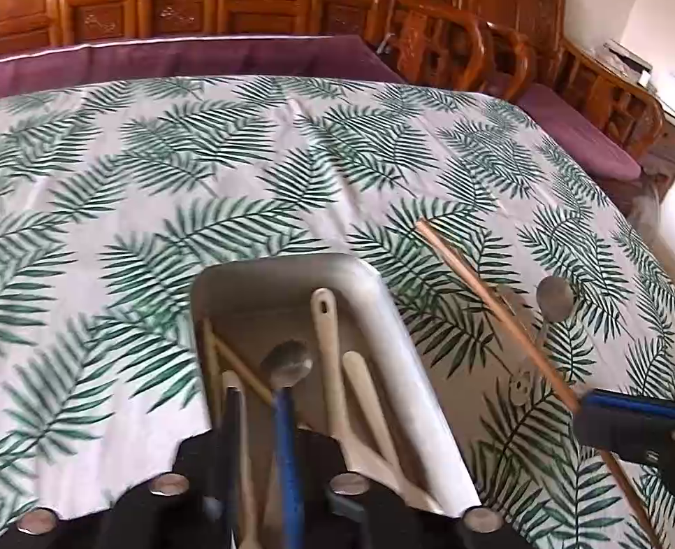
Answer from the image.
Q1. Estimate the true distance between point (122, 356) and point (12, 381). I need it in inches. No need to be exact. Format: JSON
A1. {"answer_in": 3}

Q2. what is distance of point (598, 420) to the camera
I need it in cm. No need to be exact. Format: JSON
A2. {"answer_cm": 14}

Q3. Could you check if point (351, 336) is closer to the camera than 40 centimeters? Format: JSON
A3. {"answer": true}

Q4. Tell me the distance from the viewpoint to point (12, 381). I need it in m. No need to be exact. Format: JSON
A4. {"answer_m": 0.21}

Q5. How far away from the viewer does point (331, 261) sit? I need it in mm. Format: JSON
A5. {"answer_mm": 280}

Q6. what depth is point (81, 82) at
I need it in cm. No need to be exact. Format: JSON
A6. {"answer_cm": 73}

